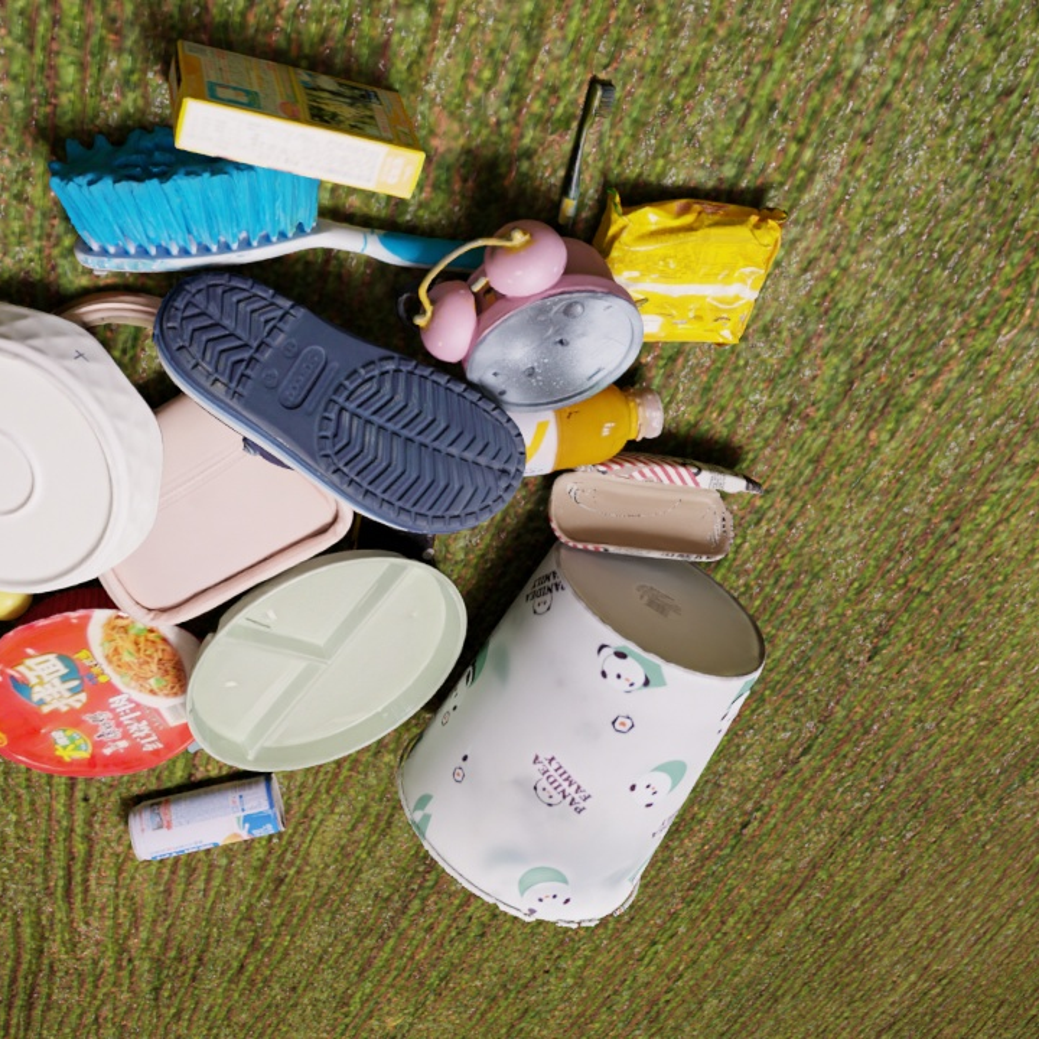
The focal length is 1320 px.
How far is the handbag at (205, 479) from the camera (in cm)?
91.2
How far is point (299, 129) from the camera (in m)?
0.745
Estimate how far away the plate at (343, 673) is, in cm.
101.8
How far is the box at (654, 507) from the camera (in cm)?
102.4
